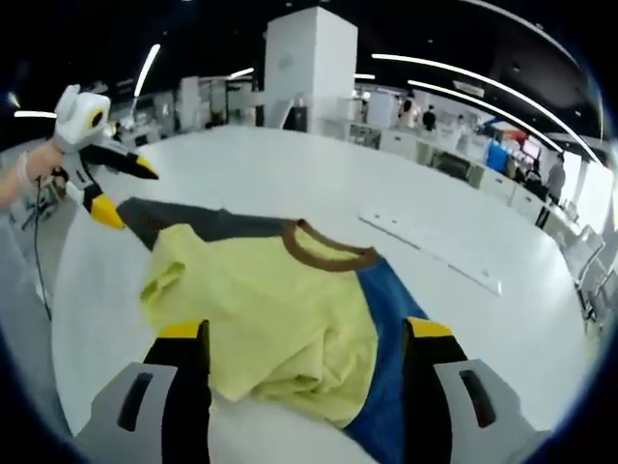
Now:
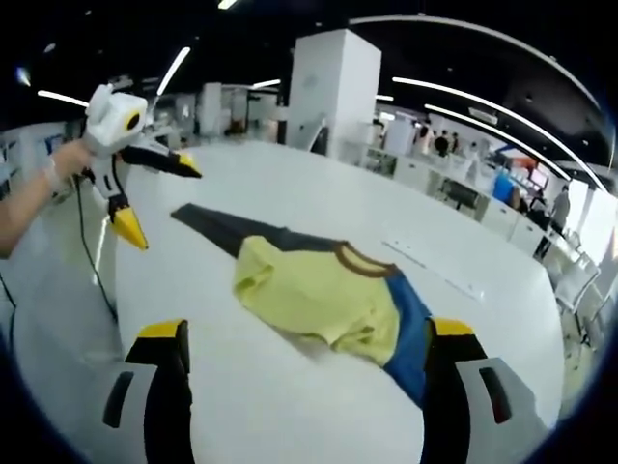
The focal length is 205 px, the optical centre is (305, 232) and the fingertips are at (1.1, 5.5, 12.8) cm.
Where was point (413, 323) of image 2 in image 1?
[399, 342]
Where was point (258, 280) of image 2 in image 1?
[162, 284]
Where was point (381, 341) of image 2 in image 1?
[344, 388]
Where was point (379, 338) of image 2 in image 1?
[338, 384]
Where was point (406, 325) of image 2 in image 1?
[388, 351]
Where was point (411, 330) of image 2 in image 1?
[396, 357]
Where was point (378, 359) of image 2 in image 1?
[334, 417]
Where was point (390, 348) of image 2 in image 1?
[357, 397]
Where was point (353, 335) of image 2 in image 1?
[286, 387]
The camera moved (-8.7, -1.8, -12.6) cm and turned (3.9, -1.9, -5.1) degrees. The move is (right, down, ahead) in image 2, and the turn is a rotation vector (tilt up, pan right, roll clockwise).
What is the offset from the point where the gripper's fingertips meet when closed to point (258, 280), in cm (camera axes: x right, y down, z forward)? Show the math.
Same point in image 1: (162, 284)
Lens distortion: too large to triangulate
Depth by eye ≈ 31.5 cm
Right of the camera ≈ -7.5 cm
Down from the camera ≈ 7.7 cm
Offset = (right, down, depth) − fingertips = (-7.5, 7.7, 31.5) − (1.1, 5.5, 12.8) = (-8.6, 2.2, 18.7) cm
Is that point where the fingertips would close? no
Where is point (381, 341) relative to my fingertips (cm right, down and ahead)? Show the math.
Same point in image 1: (344, 388)
Lens distortion: large, but it mostly cancels out here
Without the rotation = (344, 388) rotated by (-3.9, 1.9, 5.1) degrees = (338, 416)
Parallax in y = 416 − 341 = 75 px
Pixels from centre = 416 − 232 = 184 px
Depth = (focal length × move down − pixels from centre × move ahead) ÷ parallax = (205 × (-1.8) − 184 × (-12.6)) ÷ 75 = (-369 − (-2318.4)) ÷ 75 = 1949.4 ÷ 75 = 26.0 cm
Right of the camera ≈ 11.4 cm
Down from the camera ≈ 16.3 cm
Offset = (right, down, depth) − fingertips = (11.4, 16.3, 26.0) − (1.1, 5.5, 12.8) = (10.3, 10.8, 13.2) cm
Is that point where the fingertips would close? no
